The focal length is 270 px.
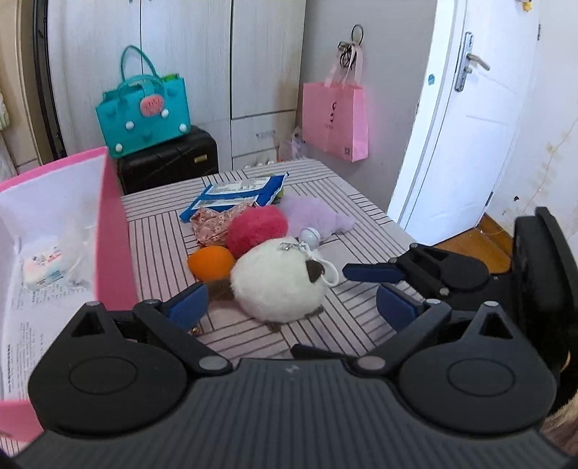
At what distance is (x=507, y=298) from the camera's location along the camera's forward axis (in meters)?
0.139

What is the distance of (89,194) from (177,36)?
0.794 metres

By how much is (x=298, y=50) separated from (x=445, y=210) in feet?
3.277

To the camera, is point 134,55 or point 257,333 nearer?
point 257,333

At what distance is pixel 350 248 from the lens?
12.94 inches

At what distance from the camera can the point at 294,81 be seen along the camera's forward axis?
44.33 inches

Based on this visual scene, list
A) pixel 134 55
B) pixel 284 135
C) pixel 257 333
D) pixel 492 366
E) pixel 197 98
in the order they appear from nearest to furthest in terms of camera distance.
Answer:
1. pixel 492 366
2. pixel 257 333
3. pixel 134 55
4. pixel 197 98
5. pixel 284 135

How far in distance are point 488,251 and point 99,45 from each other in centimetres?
211.5

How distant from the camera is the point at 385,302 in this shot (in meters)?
0.133

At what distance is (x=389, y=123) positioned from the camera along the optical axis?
31.39 inches

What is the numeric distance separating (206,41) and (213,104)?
0.269m

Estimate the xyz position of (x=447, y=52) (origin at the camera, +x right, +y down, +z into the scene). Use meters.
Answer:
(0.468, -0.512, 0.587)

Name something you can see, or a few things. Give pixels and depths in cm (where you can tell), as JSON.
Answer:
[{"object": "white plush", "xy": [279, 279], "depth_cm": 20.8}, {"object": "striped tabletop", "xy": [361, 231], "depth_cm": 35.6}, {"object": "pink box", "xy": [112, 231]}]

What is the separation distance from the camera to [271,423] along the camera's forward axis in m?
0.038

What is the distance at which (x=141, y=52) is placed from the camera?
0.685 m

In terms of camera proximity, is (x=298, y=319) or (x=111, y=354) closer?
(x=111, y=354)

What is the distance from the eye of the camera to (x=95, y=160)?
0.259 metres

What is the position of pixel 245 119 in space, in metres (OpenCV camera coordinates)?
(-0.199, -0.456, 1.116)
